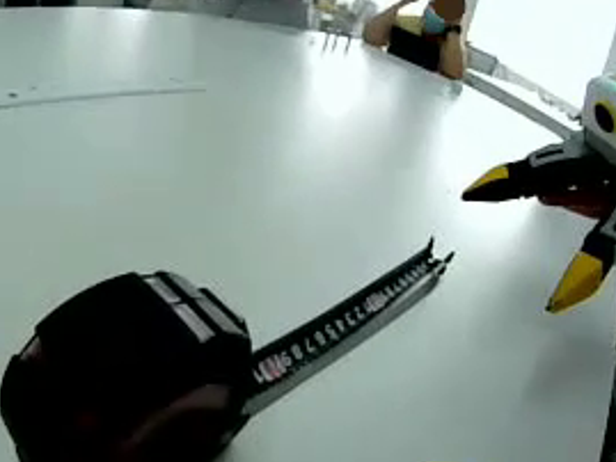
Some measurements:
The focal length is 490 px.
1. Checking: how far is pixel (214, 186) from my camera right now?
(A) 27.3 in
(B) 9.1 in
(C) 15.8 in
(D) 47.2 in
(C) 15.8 in
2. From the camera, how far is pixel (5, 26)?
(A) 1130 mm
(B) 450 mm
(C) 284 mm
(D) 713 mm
(D) 713 mm
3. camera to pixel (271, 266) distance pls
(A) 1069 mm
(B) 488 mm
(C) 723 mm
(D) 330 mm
(D) 330 mm
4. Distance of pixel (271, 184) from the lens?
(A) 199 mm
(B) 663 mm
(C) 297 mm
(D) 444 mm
(D) 444 mm
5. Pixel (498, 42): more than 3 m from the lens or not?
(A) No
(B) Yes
(B) Yes
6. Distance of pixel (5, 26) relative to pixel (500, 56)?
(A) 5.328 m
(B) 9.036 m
(A) 5.328 m
